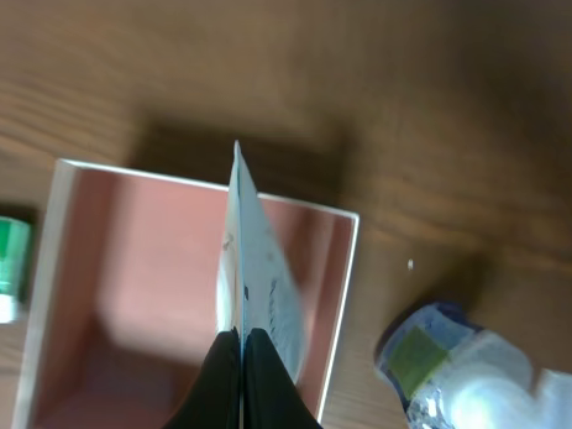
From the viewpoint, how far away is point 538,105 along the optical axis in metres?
0.346

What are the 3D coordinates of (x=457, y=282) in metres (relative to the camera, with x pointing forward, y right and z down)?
(0.345, 0.139, 0.056)

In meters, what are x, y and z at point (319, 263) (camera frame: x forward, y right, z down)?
(0.340, 0.027, 0.041)

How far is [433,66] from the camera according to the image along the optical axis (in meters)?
0.344

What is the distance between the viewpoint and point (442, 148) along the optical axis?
34.4cm

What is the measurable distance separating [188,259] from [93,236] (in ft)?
0.262

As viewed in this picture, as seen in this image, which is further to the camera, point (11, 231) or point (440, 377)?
point (11, 231)

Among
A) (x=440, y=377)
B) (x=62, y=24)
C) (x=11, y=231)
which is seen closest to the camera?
(x=440, y=377)

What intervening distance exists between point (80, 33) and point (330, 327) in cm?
32.0

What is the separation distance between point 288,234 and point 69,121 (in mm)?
215

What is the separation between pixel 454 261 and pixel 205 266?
0.673 feet

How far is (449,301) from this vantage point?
1.130 ft

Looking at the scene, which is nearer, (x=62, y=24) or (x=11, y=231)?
(x=11, y=231)

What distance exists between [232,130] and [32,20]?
0.207m

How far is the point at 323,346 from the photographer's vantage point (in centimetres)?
27.8

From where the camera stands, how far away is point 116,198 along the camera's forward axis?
329 mm

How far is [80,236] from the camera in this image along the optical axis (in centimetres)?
27.8

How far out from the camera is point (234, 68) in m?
0.338

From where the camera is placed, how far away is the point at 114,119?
1.098 ft

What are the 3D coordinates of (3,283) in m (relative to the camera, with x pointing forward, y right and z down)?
(0.303, -0.232, 0.057)

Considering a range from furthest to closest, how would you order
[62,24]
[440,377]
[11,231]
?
[62,24] > [11,231] > [440,377]

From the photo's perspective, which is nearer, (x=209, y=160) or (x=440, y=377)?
(x=440, y=377)

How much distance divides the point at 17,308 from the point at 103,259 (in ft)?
0.308
